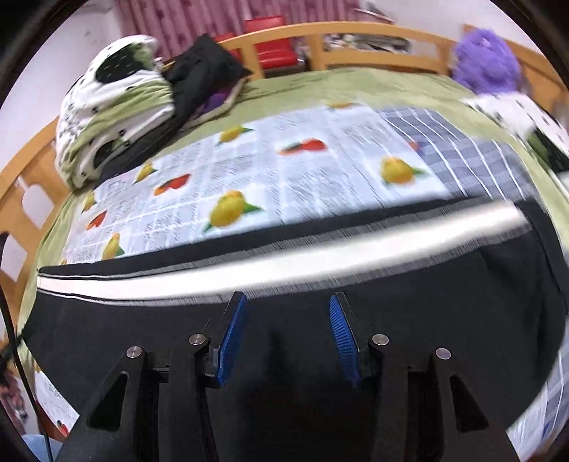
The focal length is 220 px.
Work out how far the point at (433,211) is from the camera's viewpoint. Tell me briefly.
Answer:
The point at (433,211) appears at a camera distance of 0.203 metres.
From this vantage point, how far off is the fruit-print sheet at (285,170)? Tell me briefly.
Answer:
Seen from the camera, the fruit-print sheet at (285,170) lies at a depth of 0.312 metres.
